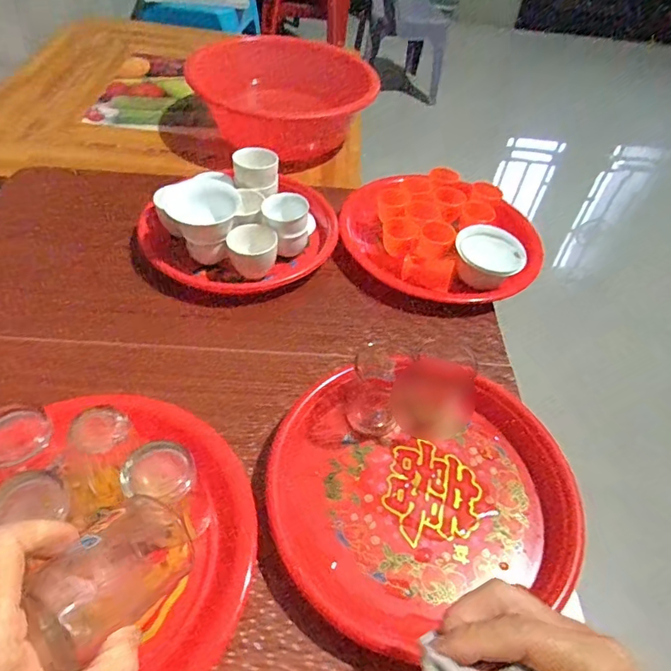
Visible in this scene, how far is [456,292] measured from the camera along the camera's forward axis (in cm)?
57.2

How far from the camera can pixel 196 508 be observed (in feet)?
1.303

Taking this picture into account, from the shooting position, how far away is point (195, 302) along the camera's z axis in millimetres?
572

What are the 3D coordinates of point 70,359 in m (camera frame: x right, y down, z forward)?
(-0.265, 0.024, 0.494)

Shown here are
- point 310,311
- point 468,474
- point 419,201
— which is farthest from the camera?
point 419,201

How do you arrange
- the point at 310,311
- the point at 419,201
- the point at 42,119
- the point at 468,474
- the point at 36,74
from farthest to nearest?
the point at 36,74 → the point at 42,119 → the point at 419,201 → the point at 310,311 → the point at 468,474

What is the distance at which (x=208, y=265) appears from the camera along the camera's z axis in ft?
1.886

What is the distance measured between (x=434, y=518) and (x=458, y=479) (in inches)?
1.78

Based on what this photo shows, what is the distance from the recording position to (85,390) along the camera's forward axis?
0.484 metres

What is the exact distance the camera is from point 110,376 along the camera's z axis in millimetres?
495

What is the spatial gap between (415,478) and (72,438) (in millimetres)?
279

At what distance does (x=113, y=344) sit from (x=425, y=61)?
2.061 meters

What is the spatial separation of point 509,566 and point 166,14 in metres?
1.601

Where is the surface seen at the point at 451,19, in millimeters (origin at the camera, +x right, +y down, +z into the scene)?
(472, -1286, 2013)

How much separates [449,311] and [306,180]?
33.7cm

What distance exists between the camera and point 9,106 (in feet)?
2.932

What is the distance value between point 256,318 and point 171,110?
1.859 feet

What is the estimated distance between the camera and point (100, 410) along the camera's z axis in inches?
14.30

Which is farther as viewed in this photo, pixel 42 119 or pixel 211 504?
pixel 42 119

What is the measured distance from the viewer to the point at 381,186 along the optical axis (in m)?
0.640

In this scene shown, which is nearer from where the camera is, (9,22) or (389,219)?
(389,219)

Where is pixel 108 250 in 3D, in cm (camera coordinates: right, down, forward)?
(-27.9, -10.5, 60.7)

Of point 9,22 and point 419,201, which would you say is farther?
point 9,22
